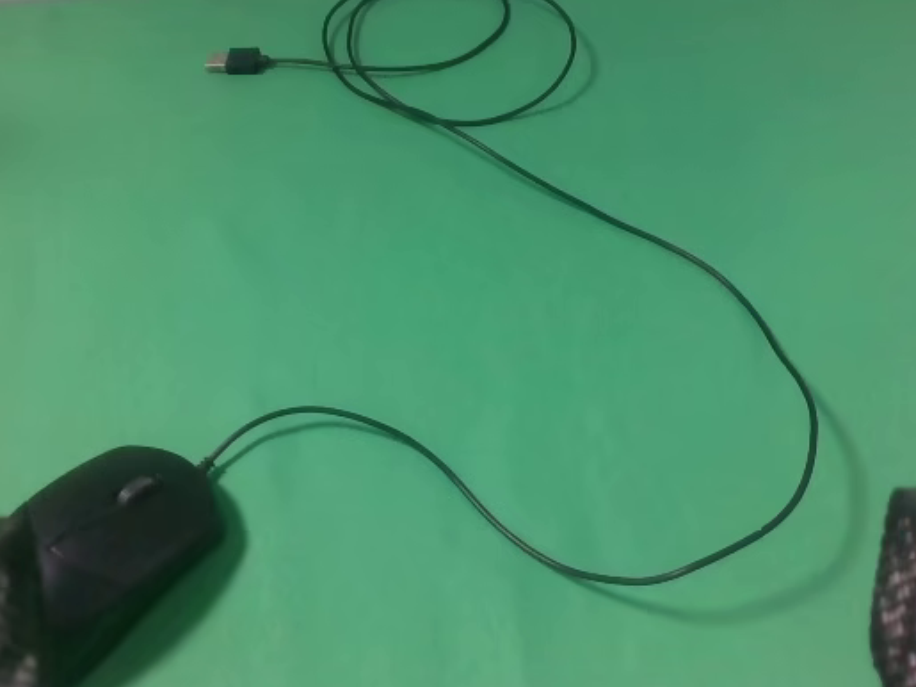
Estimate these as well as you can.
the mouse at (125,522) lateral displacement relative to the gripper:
left 107 millimetres
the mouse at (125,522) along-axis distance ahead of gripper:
224 millimetres
